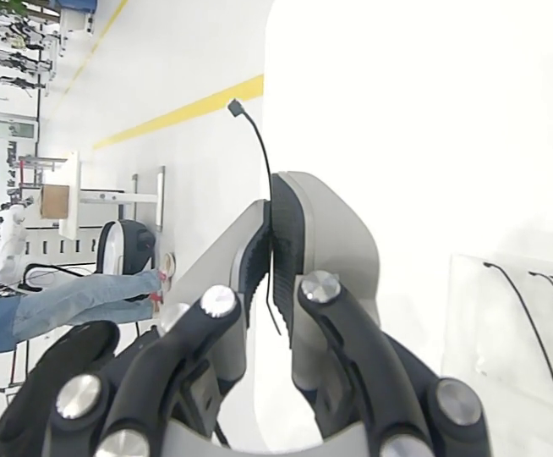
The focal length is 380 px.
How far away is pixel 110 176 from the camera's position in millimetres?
3841

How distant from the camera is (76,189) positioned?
2464 mm

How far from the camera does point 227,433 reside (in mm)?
2028

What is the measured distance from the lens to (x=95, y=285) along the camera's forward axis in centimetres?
229.4

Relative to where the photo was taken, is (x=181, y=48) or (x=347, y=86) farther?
(x=181, y=48)

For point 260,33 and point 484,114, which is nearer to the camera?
point 484,114

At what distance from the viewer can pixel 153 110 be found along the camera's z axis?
2899 millimetres

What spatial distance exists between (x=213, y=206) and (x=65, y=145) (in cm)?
432.1

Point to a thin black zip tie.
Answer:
[259,142]

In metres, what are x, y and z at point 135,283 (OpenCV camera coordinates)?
(-0.926, 0.348, 2.481)

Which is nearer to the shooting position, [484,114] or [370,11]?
[484,114]

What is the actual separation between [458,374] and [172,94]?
2.679 meters

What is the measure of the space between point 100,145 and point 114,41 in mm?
1167

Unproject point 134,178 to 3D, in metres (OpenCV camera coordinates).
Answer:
(-1.256, -0.457, 3.244)

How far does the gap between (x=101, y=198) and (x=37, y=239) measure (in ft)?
2.065

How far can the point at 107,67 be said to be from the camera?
13.299 ft

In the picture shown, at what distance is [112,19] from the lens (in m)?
3.990

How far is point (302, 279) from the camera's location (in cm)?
9.4
